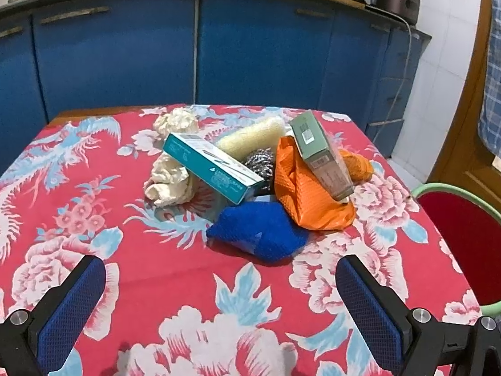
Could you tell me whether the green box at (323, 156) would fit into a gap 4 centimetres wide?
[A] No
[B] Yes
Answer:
B
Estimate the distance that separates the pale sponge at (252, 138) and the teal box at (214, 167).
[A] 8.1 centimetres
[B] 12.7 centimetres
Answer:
A
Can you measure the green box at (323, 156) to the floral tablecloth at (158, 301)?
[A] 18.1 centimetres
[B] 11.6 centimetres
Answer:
A
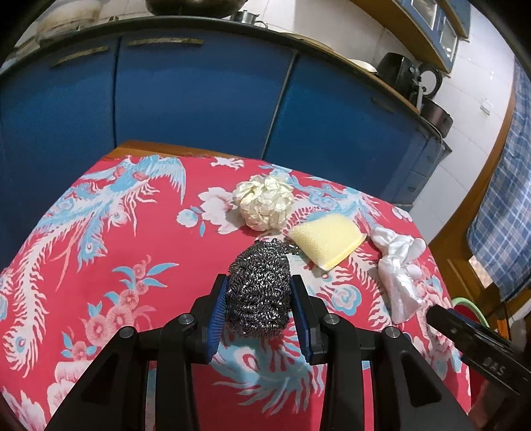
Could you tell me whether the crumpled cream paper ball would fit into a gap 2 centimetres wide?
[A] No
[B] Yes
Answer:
A
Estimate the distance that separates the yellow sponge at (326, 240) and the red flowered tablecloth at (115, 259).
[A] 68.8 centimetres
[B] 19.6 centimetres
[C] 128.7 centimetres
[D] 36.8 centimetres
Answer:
B
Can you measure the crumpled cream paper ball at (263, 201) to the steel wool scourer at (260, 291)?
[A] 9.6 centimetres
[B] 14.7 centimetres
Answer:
A
